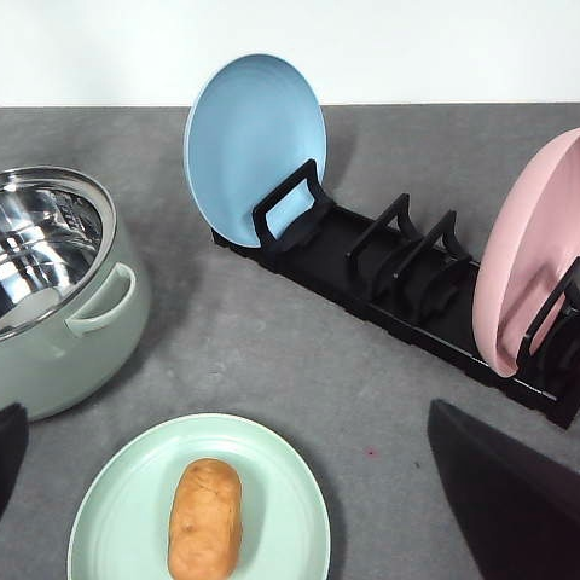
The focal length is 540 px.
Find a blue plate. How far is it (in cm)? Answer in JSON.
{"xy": [254, 133], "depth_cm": 60.2}
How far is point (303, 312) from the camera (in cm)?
56.8
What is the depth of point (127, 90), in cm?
89.4
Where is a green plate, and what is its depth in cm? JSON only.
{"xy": [115, 514], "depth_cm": 44.8}
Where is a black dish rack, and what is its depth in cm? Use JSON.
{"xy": [399, 272], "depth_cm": 48.5}
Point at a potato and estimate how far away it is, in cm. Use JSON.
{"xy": [204, 518], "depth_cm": 39.1}
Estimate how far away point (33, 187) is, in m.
0.57
